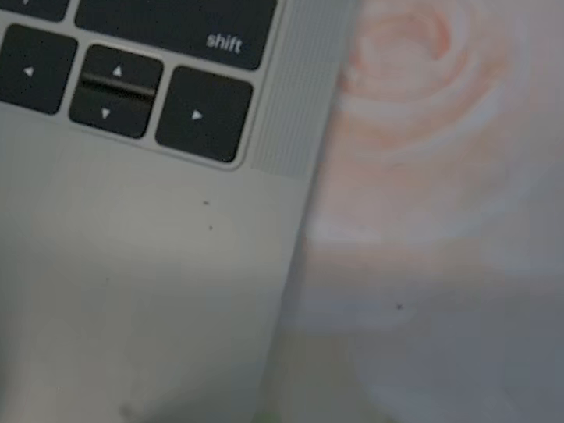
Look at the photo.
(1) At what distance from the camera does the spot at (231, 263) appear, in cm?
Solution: Roughly 10.5 cm from the viewpoint.
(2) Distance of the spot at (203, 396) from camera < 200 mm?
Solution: yes
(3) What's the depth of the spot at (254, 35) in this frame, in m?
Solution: I'd say 0.111 m.
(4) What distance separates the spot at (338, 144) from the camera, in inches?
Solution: Close to 4.6 in.
